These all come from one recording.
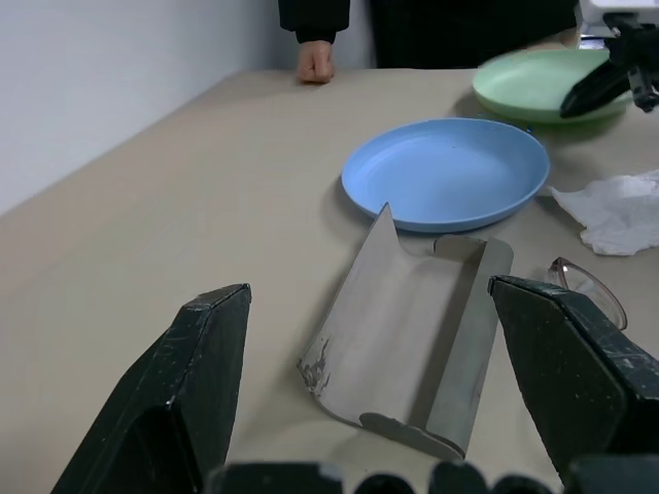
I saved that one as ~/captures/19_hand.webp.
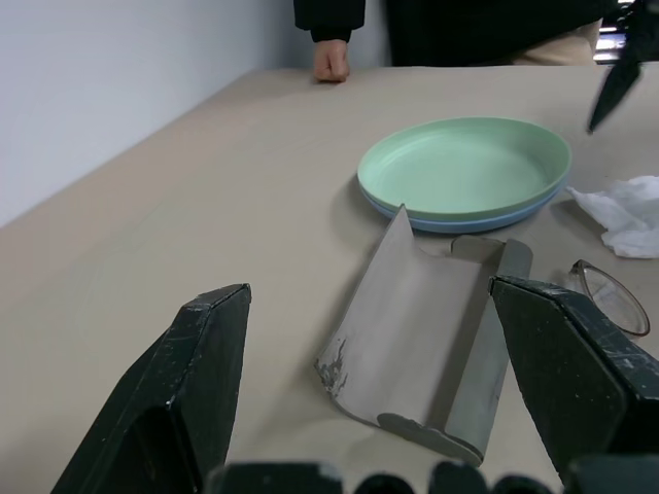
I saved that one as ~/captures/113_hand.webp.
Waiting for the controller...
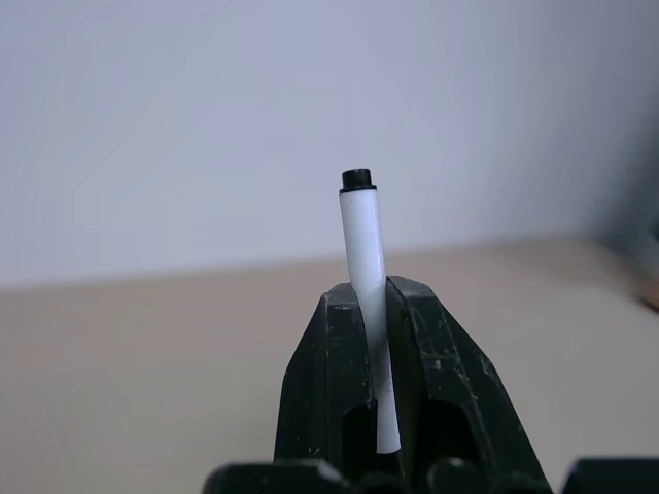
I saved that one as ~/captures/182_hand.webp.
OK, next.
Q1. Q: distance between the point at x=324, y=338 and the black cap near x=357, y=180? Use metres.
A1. 0.040 metres

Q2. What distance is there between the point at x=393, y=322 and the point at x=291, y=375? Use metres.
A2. 0.028 metres

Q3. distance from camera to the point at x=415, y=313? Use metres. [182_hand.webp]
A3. 0.075 metres

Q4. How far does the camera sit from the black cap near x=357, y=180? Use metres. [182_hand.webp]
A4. 0.094 metres

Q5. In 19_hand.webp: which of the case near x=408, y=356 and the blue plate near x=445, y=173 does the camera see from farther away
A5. the blue plate

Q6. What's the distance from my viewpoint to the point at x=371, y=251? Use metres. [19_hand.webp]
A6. 0.292 metres

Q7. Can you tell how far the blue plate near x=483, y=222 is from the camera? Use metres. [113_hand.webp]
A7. 0.315 metres

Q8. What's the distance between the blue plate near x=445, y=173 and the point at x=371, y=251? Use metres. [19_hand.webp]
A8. 0.155 metres

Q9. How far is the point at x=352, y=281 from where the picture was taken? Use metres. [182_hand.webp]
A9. 0.095 metres

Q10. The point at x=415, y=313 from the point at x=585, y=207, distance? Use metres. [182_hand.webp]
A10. 0.971 metres

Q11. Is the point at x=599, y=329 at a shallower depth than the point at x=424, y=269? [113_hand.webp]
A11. yes

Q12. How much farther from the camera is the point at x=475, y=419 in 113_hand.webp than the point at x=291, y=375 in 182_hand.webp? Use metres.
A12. 0.134 metres

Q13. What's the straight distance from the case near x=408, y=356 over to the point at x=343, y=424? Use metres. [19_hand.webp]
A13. 0.058 metres

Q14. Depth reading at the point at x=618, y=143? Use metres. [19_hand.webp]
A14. 0.389 metres

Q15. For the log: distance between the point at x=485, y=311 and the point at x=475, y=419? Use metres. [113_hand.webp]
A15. 0.071 metres

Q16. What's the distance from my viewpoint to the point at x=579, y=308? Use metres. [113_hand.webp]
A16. 0.076 metres

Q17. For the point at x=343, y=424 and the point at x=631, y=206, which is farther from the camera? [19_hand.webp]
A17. the point at x=631, y=206

